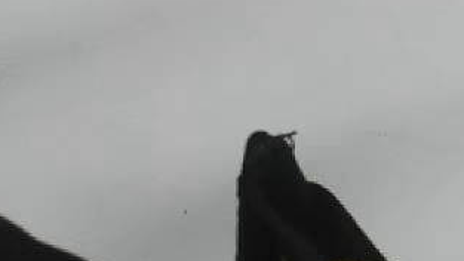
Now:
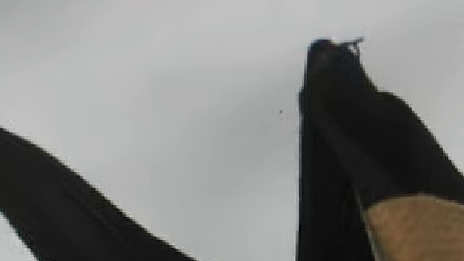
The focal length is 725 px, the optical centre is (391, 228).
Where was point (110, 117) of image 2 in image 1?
[20, 210]
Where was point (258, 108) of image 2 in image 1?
[176, 201]
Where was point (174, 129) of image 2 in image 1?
[88, 222]
